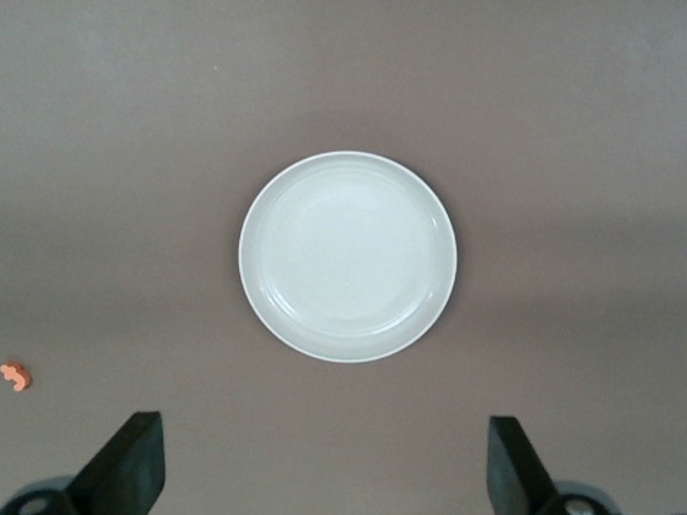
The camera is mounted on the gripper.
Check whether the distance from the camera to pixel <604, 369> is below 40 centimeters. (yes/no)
no
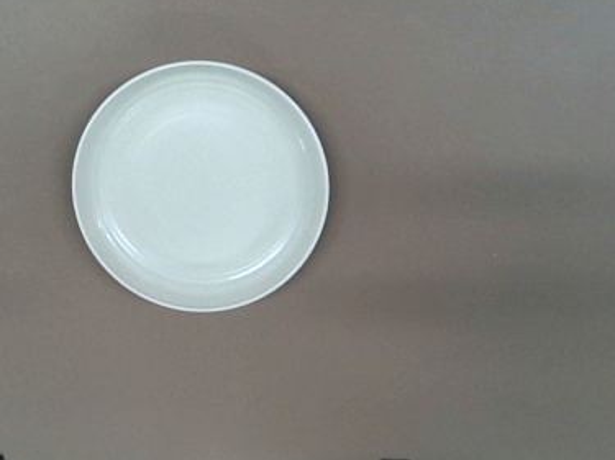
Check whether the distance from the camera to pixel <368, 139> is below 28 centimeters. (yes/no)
no
